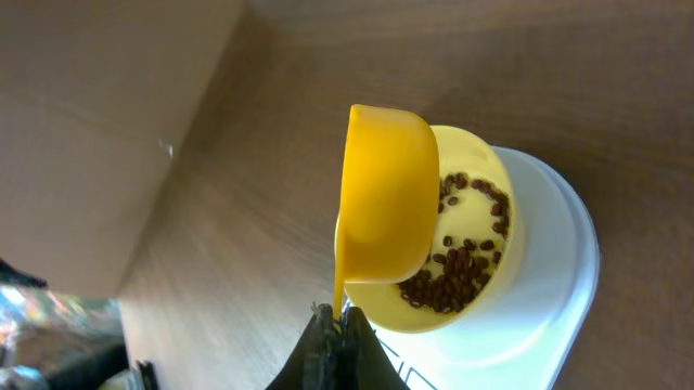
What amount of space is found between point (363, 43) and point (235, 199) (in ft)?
0.99

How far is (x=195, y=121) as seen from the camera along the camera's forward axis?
84.3cm

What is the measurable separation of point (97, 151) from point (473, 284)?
868 mm

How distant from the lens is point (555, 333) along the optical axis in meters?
0.18

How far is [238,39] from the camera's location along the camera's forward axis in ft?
2.66

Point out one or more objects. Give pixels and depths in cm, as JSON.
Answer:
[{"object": "scoop", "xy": [387, 206], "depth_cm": 10.1}, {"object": "bowl", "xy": [476, 234], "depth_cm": 21.3}]

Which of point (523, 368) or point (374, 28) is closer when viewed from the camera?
point (523, 368)

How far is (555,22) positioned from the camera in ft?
0.88

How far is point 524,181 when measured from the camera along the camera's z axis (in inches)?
8.06

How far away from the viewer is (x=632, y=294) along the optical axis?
0.19m

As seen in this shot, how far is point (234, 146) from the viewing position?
625 mm

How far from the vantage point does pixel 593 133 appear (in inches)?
8.87

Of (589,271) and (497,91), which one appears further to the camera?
(497,91)

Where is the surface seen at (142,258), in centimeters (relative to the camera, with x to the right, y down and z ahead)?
(-46.4, 14.8, 80.6)

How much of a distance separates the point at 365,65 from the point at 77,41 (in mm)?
660

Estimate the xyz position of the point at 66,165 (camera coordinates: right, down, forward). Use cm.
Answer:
(-60.4, -6.3, 75.9)

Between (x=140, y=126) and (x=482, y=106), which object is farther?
(x=140, y=126)

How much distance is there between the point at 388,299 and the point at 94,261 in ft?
2.90
